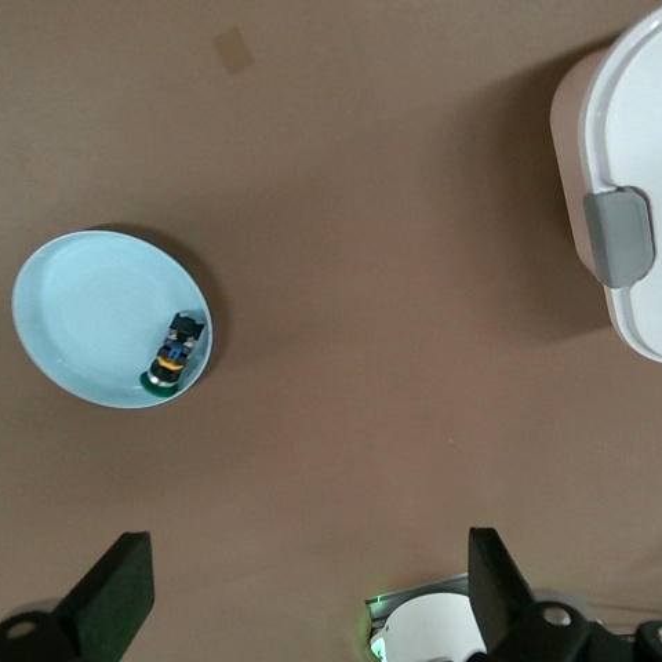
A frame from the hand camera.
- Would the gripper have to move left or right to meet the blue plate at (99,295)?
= left
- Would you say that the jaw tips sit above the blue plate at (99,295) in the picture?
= no
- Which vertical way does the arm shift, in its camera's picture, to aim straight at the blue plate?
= up
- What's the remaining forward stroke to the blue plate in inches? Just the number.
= 13.9
